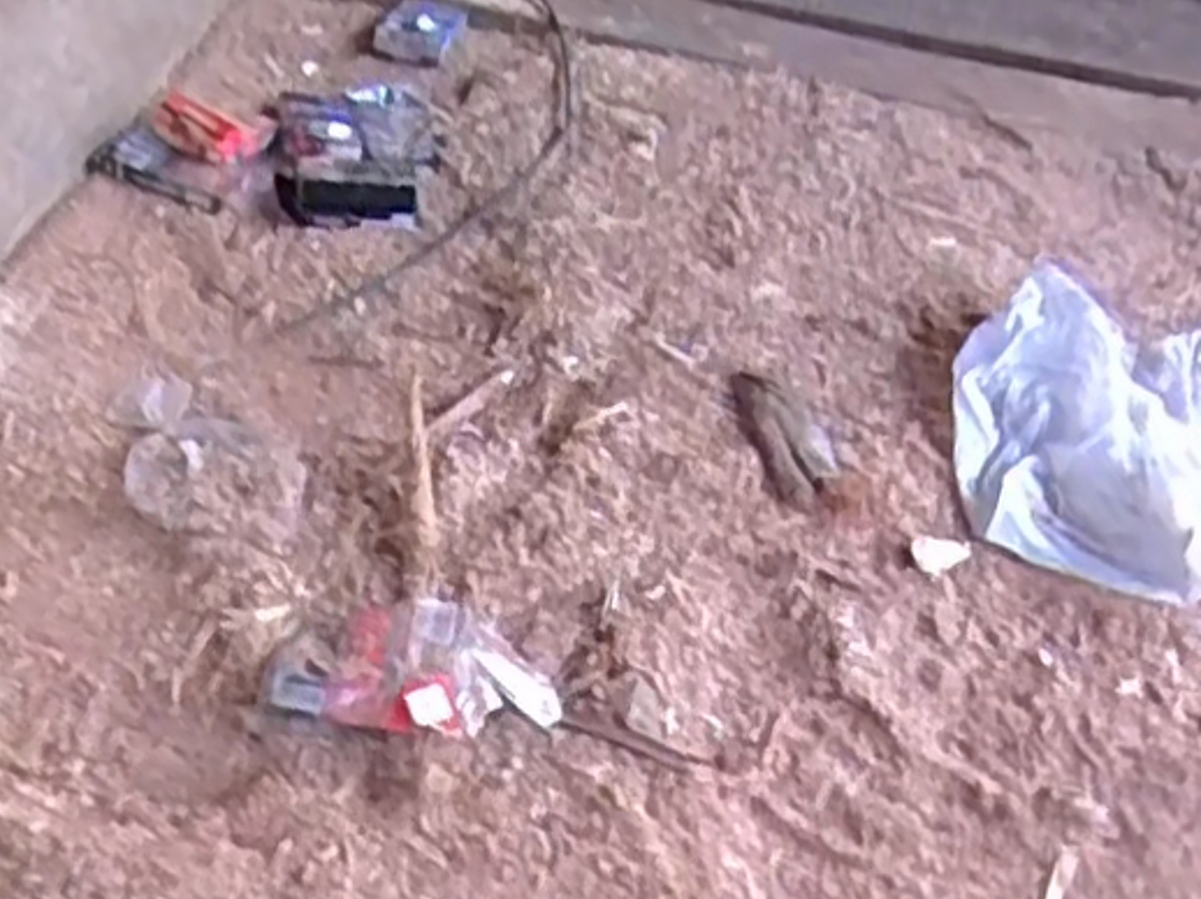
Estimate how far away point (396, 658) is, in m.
0.706
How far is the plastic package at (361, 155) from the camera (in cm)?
114.5
